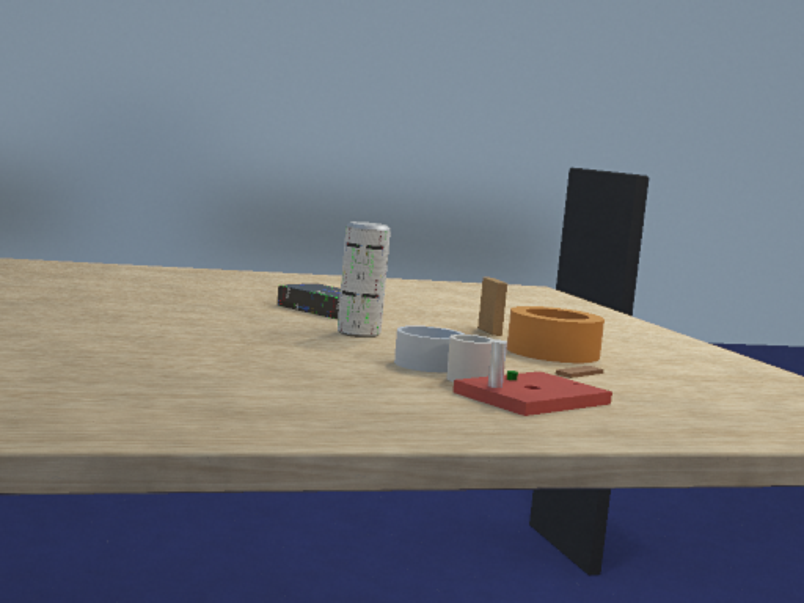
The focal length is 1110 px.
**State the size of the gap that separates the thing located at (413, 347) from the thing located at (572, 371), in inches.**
4.1

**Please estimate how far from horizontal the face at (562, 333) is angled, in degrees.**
90

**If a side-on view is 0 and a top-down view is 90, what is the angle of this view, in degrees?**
8

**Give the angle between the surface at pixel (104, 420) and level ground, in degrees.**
0

